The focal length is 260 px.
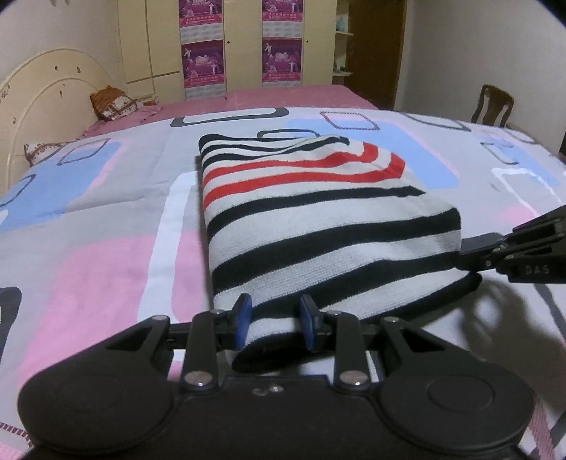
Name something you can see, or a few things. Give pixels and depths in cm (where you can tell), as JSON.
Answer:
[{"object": "bedsheet", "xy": [106, 255], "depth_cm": 20.6}, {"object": "wooden chair", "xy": [494, 104]}]

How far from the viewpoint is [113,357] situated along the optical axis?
61mm

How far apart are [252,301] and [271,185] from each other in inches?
4.01

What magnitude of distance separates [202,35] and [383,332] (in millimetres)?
2685

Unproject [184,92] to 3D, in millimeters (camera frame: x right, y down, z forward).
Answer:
(-903, -1432, 2151)

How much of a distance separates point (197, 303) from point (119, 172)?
27.3 cm

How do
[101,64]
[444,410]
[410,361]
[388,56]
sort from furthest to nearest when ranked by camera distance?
[388,56] > [101,64] > [410,361] > [444,410]

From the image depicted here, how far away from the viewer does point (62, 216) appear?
249 millimetres

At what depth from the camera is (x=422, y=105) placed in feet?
8.918

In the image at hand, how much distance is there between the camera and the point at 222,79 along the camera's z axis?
7.106ft

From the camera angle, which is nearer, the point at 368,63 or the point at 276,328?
the point at 276,328

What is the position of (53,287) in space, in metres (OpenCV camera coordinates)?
(-0.208, 0.044, 0.174)

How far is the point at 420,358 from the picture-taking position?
63mm

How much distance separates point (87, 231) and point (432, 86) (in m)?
3.588

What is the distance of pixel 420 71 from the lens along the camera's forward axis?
2515 mm

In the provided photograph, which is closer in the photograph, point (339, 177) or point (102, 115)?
point (339, 177)

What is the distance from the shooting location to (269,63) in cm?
215.0

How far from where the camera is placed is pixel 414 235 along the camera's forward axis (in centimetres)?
17.2
